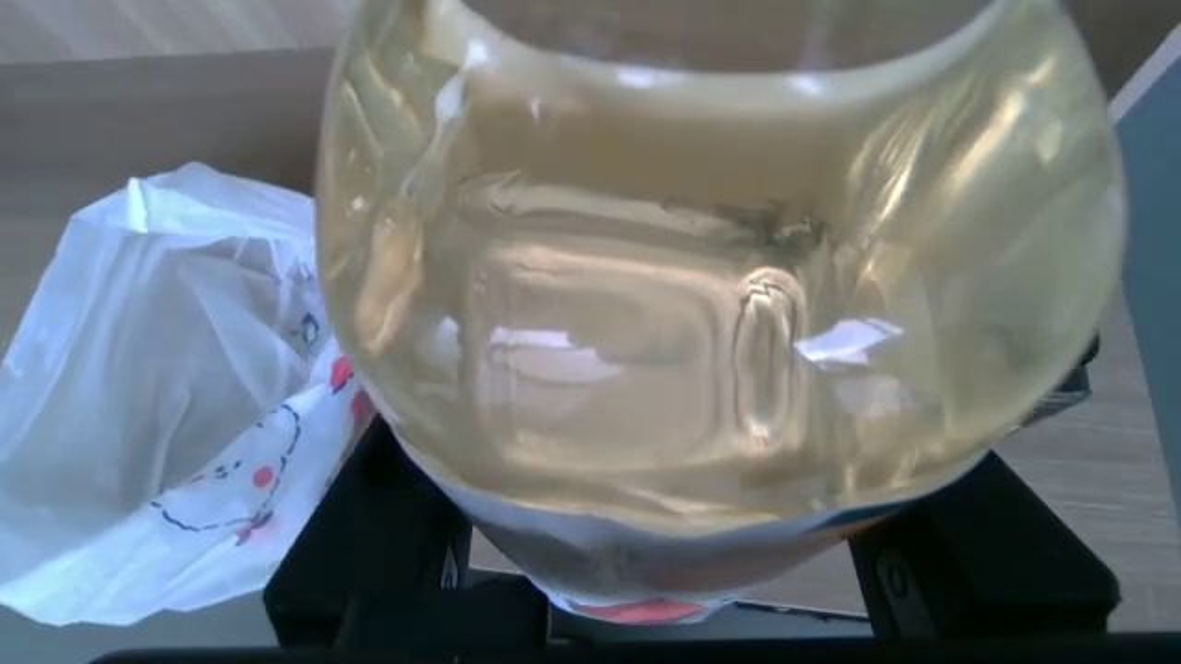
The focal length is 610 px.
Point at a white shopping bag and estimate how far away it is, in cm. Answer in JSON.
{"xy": [181, 397], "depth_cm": 47.6}
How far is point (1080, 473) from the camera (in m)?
0.373
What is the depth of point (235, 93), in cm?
61.6
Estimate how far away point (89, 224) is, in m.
0.452
